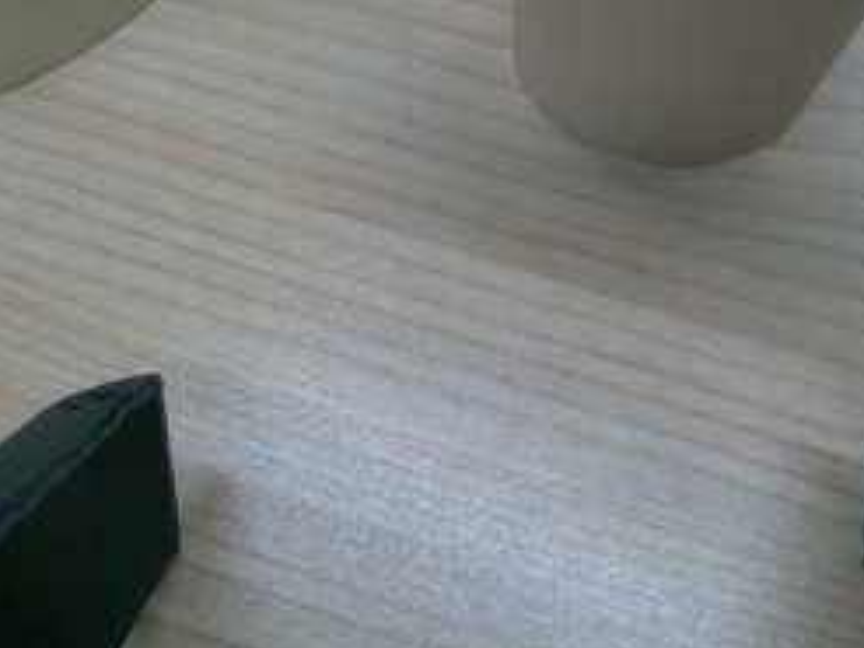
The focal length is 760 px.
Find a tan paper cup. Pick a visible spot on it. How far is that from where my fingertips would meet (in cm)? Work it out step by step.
Where the fingertips would meet: pixel (513, 401), depth ≈ 11.2 cm
Tan paper cup: pixel (683, 33), depth ≈ 10.1 cm
Forward = object depth − fingertip depth = 10.1 − 11.2 = -1.1 cm
Right of the fingertips ≈ 2.2 cm
Down from the fingertips ≈ -5.0 cm
Distance = √(forward² + right² + down²) = √((-1.1)² + 2.2² + (-5.0)²) = 5.6 cm
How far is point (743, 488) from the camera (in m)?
0.102
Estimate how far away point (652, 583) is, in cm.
9.7
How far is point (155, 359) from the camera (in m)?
0.112
